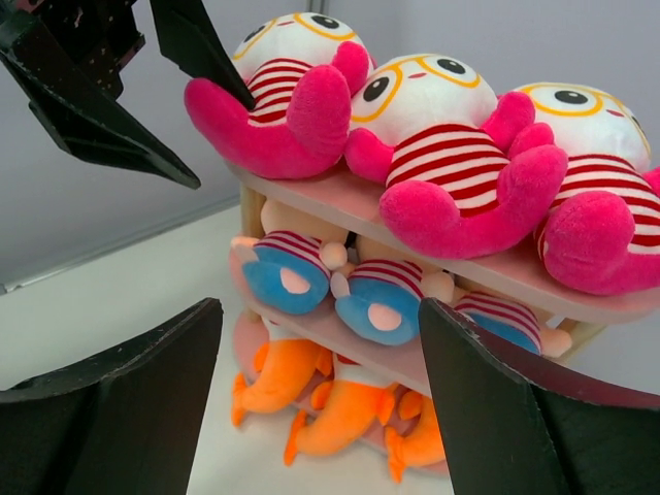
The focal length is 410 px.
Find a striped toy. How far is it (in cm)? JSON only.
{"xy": [431, 136], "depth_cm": 25.9}
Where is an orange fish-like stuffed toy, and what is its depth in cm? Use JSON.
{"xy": [287, 361], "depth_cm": 50.5}
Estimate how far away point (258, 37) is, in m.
0.328
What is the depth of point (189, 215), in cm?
83.5
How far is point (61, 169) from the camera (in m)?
0.640
